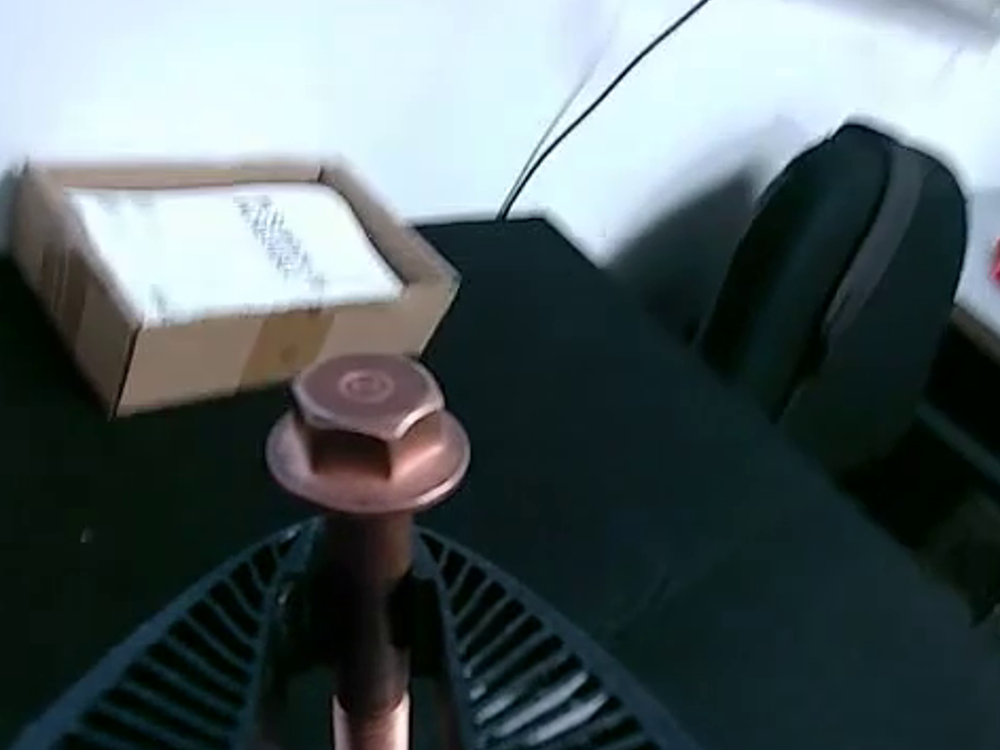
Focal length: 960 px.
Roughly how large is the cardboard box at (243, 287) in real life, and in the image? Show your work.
Real size ≈ 20.1 cm
Edges: (35, 289), (456, 285)
Size in pixels = sqrt((456 - 35)^2 + (289 - 285)^2) = 421 px
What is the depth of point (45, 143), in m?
0.417
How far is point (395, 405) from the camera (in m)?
0.103
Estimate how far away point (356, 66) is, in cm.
51.5
